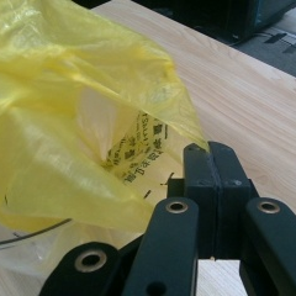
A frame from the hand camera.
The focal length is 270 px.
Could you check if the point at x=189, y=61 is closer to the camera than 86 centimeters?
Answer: Yes
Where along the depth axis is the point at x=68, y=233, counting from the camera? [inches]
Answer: It's roughly 11.2 inches from the lens.
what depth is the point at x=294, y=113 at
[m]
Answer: It's roughly 0.347 meters from the lens.
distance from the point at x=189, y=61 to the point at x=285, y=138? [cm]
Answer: Best guess: 21.1 centimeters.
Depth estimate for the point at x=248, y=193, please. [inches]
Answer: About 3.1 inches from the camera.
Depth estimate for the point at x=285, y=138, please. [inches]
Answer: That's 12.7 inches.
